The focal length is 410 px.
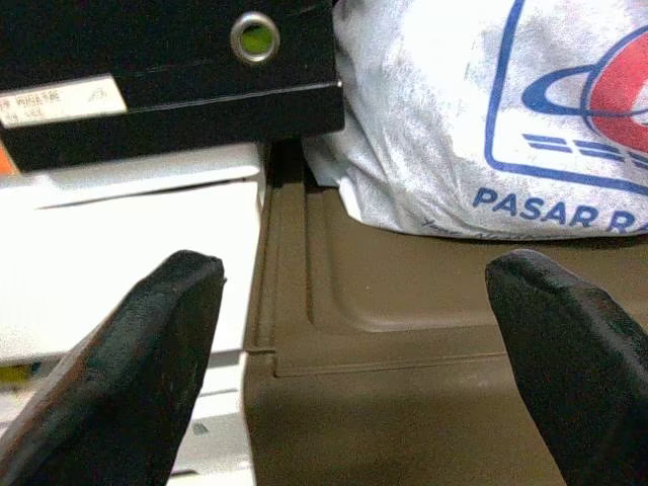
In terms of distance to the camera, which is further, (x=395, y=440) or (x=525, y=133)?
(x=525, y=133)

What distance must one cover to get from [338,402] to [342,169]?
0.201 meters

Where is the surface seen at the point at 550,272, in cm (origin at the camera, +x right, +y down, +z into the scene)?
(4.5, 0.7, 8.1)

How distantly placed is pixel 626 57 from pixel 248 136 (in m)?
0.214

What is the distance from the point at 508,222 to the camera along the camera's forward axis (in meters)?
0.264

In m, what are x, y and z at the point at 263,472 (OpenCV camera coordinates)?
(-0.028, 0.107, 0.187)

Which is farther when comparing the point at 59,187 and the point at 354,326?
the point at 59,187

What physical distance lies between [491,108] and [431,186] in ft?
0.190

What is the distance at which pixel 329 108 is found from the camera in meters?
0.262

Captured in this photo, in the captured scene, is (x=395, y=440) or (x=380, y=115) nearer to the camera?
(x=395, y=440)

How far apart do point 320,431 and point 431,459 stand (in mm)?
56

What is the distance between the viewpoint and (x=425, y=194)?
0.889 feet

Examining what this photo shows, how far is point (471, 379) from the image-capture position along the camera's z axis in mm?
184

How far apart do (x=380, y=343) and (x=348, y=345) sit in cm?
1.6

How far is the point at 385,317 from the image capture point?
224 millimetres

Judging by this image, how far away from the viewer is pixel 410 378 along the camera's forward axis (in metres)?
0.185

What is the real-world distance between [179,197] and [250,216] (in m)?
0.053

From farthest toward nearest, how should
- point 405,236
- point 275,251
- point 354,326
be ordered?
point 405,236 → point 275,251 → point 354,326

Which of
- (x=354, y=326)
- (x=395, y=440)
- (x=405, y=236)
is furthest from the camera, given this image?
(x=405, y=236)

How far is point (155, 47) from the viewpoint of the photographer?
0.227 m

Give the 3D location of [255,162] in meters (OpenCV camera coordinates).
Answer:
(-0.050, -0.056, 0.299)

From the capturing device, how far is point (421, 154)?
0.858 feet

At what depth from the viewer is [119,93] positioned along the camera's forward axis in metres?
0.240
